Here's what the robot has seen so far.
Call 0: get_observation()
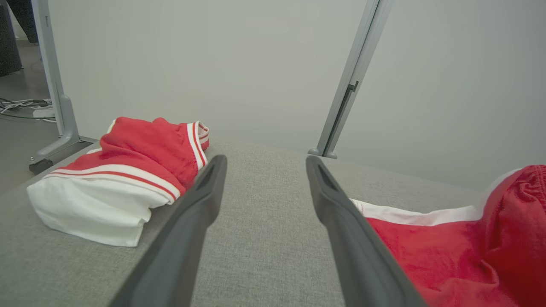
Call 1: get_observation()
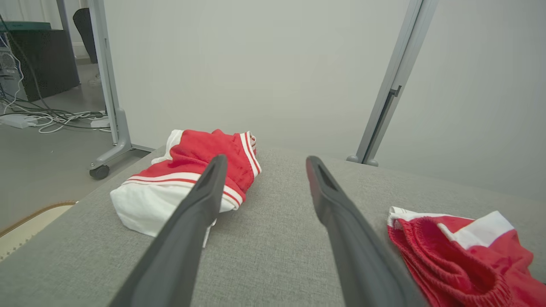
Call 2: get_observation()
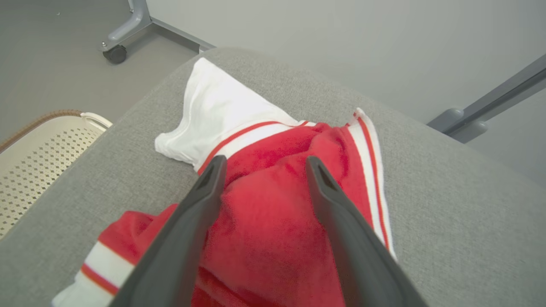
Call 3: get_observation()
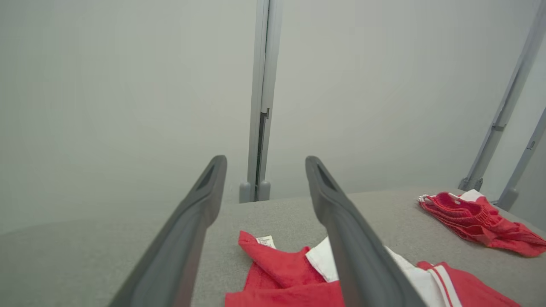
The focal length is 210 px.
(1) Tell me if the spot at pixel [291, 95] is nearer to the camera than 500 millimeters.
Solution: No.
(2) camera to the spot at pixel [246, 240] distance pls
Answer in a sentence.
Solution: From the viewpoint of this photo, the spot at pixel [246, 240] is 291 millimeters away.
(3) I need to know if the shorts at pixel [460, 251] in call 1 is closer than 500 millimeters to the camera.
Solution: Yes.
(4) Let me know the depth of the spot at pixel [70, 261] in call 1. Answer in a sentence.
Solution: In camera coordinates, the spot at pixel [70, 261] in call 1 has a depth of 195 millimeters.
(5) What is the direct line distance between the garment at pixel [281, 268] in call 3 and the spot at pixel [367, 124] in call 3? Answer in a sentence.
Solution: Going straight from the garment at pixel [281, 268] in call 3 to the spot at pixel [367, 124] in call 3 covers 645 millimeters.
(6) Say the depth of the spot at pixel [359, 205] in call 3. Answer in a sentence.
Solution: Seen from the camera, the spot at pixel [359, 205] in call 3 lies at a depth of 458 millimeters.
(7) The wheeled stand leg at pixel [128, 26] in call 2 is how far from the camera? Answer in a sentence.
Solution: Measured from the camera, the wheeled stand leg at pixel [128, 26] in call 2 is 782 millimeters away.
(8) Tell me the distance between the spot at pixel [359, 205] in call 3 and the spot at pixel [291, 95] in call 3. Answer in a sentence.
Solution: The spot at pixel [291, 95] in call 3 lies at a distance from the spot at pixel [359, 205] in call 3 of about 373 millimeters.
